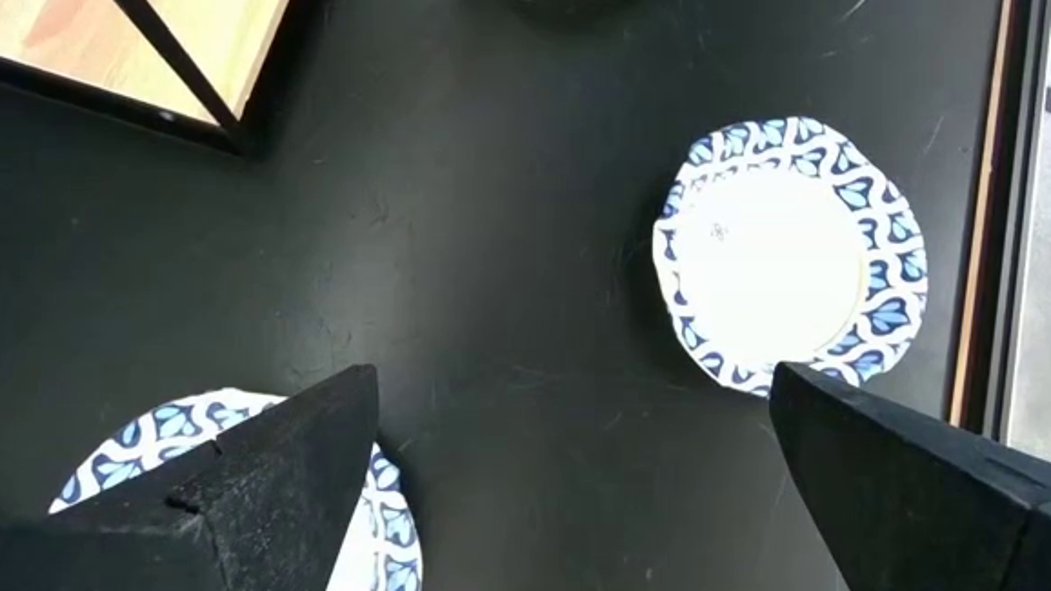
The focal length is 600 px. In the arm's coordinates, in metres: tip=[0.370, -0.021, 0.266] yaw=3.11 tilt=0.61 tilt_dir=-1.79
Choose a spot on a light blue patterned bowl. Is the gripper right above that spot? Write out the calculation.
Light blue patterned bowl: at (793, 144)
Spot straight below the gripper: (492, 428)
Gap right in the picture ≈ 0.190 m
Gap up in the picture ≈ 0.182 m
Picture right, in the arm's axes = (cos(yaw), sin(yaw)) = (cos(3.11), sin(3.11)) = (-1.000, 0.032)
Picture up, in the arm's axes = (-sin(yaw), cos(yaw)) = (-0.032, -1.000)
Move = gap right × picture right + gap up × picture up = 0.190 × (-1.000, 0.032) + 0.182 × (-0.032, -1.000) = (-0.196, -0.176) m
New position = tip + move = (0.370, -0.021) + (-0.196, -0.176) = (0.174, -0.197) m
Length of the move = √((-0.196)² + (-0.176)²) = 0.263 m
Lined up (within 0.02 m)? 0.263 ≥ 0.02, so no
